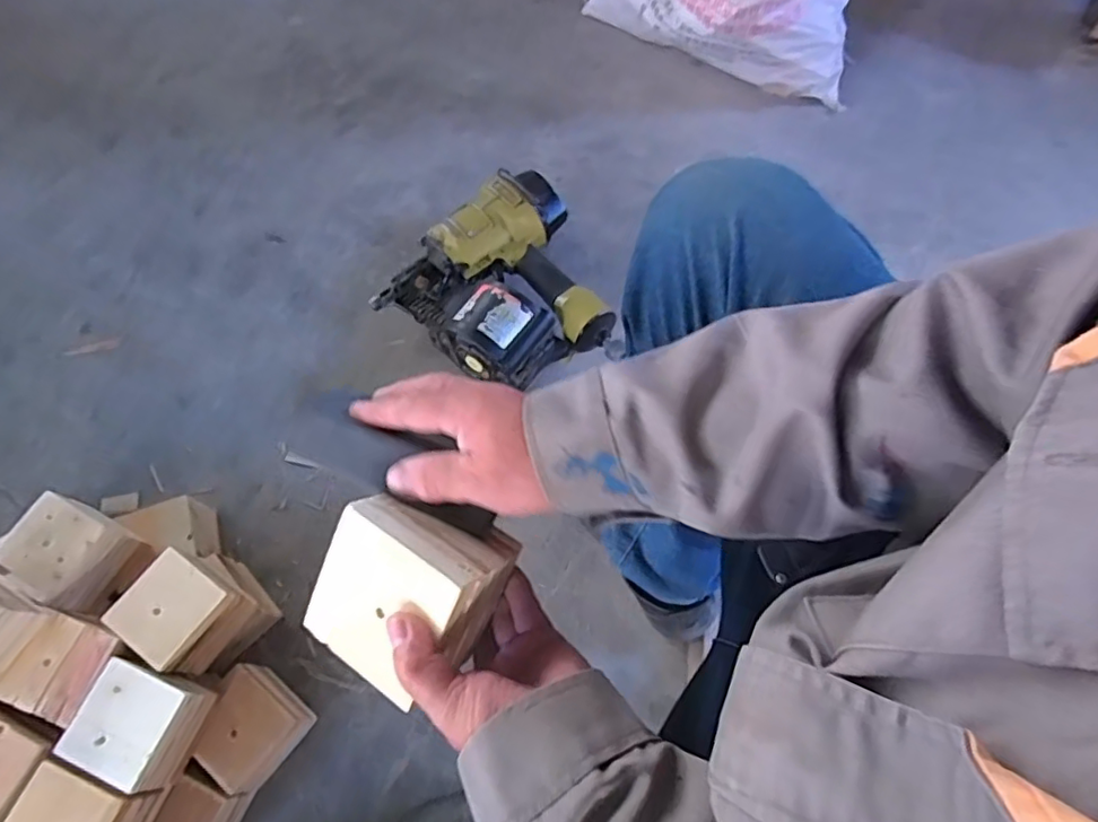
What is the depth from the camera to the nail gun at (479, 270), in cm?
92.6
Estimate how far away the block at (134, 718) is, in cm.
65.4
